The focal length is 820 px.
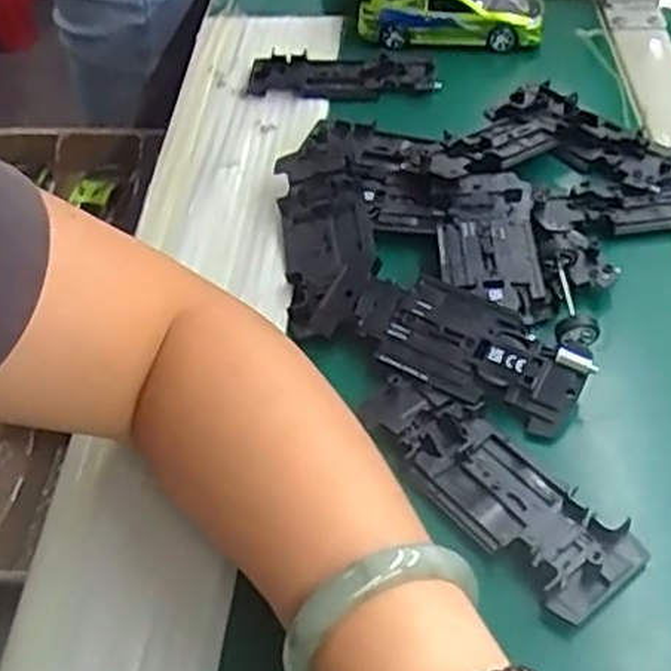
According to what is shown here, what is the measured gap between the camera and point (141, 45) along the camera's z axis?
2.653 feet

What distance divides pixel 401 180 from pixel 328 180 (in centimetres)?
4.0

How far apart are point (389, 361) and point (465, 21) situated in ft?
0.981

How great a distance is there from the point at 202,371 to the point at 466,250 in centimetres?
16.8

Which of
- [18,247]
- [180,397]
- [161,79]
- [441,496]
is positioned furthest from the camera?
[161,79]

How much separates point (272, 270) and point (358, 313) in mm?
65

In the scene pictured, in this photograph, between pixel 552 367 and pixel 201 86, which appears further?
pixel 201 86

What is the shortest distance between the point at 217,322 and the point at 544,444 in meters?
0.149

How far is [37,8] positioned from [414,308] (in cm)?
222.5

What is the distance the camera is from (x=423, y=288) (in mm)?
385

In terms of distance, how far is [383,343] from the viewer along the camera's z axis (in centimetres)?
38.1

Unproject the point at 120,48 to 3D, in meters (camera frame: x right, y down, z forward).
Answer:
(-0.212, -0.285, 0.815)

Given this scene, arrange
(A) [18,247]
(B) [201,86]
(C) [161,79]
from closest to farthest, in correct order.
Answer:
(A) [18,247], (B) [201,86], (C) [161,79]

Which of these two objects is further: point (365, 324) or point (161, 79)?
point (161, 79)

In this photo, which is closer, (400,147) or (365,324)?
(365,324)

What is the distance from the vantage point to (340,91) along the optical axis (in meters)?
0.546

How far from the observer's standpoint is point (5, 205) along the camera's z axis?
0.273 metres

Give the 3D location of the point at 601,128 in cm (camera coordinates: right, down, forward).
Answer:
(15.8, -12.2, 48.4)

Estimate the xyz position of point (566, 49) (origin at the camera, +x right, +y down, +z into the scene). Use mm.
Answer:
(162, -201, 573)

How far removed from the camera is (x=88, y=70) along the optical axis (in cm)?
86.0

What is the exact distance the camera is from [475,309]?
377mm

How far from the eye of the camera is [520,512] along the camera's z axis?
0.329 metres

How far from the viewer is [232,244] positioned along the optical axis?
0.454 meters
